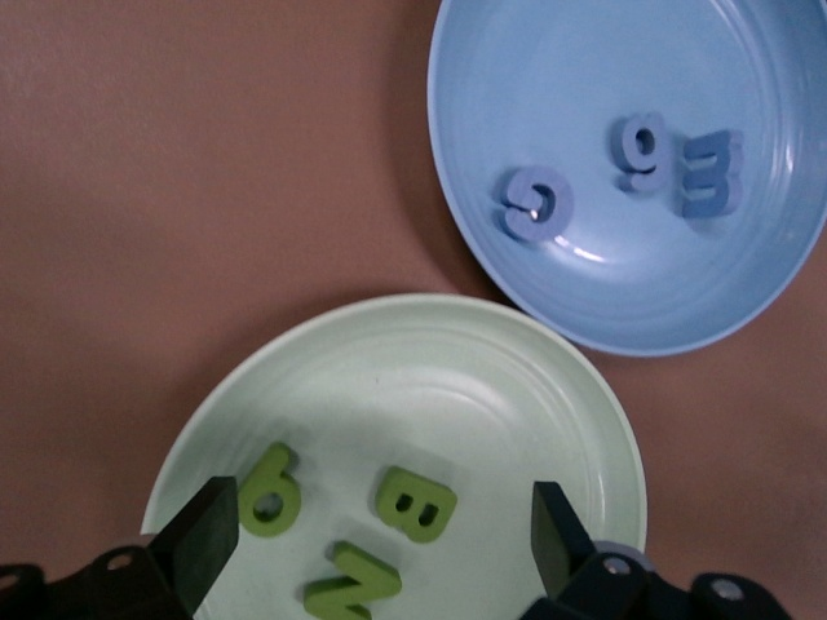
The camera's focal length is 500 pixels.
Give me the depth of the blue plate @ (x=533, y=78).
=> 21.1 cm.
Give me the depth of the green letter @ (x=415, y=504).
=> 20.1 cm.
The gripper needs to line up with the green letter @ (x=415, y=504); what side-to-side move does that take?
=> 0.9 cm to the right.
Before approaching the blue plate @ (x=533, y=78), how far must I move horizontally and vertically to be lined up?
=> 5.9 cm to the right, then 15.8 cm up.
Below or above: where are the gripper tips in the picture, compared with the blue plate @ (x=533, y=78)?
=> Below.
